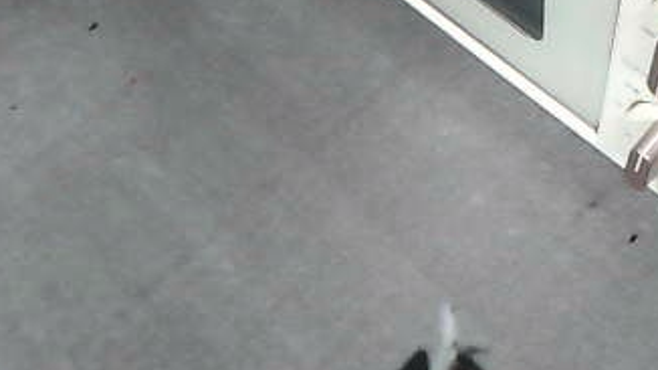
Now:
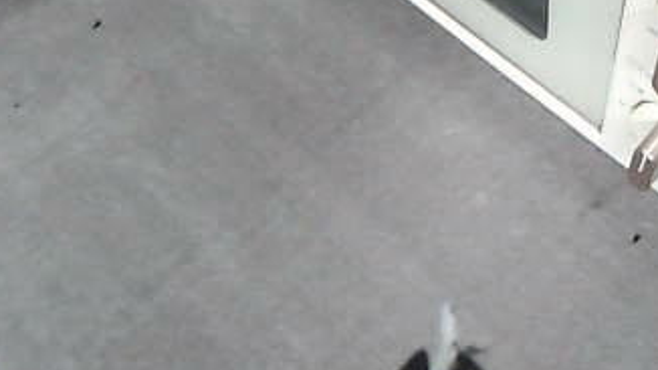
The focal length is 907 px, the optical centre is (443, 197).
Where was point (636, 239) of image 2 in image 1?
[633, 239]
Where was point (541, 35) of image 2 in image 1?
[538, 35]
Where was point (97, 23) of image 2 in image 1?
[94, 25]
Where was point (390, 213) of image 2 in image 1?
[387, 214]
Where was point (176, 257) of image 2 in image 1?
[173, 259]
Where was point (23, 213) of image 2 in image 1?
[20, 215]
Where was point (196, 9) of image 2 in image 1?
[193, 10]
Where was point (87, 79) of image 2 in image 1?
[84, 81]
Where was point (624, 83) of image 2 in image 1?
[620, 84]
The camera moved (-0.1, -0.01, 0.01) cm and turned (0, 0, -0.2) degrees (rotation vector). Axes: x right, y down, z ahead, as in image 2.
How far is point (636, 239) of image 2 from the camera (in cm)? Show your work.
Match in image 1: (633, 239)
Lens distortion: small
Without the rotation = (633, 239) rotated by (0, 0, 0.2) degrees = (633, 240)
Parallax in x = 633 − 636 = -3 px, too small to triangulate
Depth ≈ 42.2 cm
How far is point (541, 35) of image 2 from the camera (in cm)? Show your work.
Match in image 1: (538, 35)
Lens distortion: small
Without the rotation = (538, 35) rotated by (0, 0, 0.2) degrees = (539, 35)
Parallax in x = 539 − 541 = -2 px, too small to triangulate
Depth ≈ 38.0 cm
